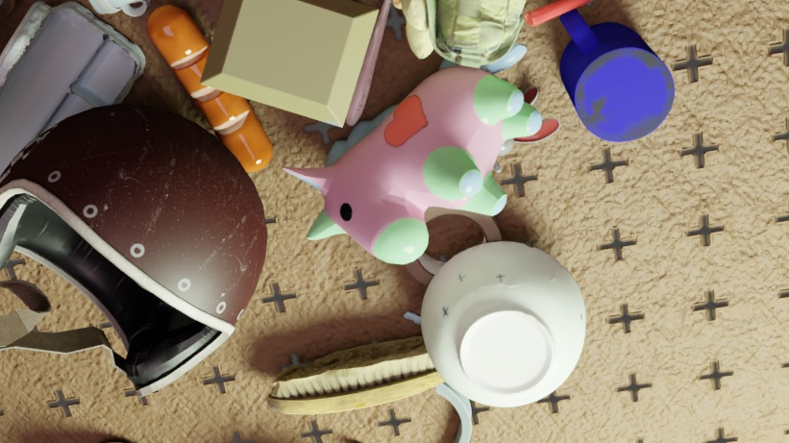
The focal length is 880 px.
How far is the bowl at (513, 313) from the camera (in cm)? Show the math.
Opposite edges: (502, 241), (502, 407)
Actual span across the line of sight ~ 14.9 cm
Apparent span = 407 - 241 = 166 px
Distance from the camera = focal length * actual span / apparent span = 880 * 14.9 / 166 = 79.0 cm
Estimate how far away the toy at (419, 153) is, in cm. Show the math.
Opposite edges: (308, 239), (535, 92)
Actual span across the line of sight ~ 23.0 cm
Apparent span = sqrt((535 - 308)**2 + (239 - 92)**2) = 270 px
Distance from the camera = focal length * actual span / apparent span = 880 * 23.0 / 270 = 75.0 cm
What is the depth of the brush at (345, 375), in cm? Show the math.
Opposite edges: (268, 398), (432, 362)
Actual span across the line of sight ~ 16.5 cm
Apparent span = sqrt((432 - 268)**2 + (398 - 362)**2) = 168 px
Distance from the camera = focal length * actual span / apparent span = 880 * 16.5 / 168 = 86.4 cm
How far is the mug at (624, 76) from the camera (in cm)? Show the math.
Opposite edges: (617, 22), (617, 142)
Actual span across the line of sight ~ 10.0 cm
Apparent span = 142 - 22 = 120 px
Distance from the camera = focal length * actual span / apparent span = 880 * 10.0 / 120 = 73.3 cm
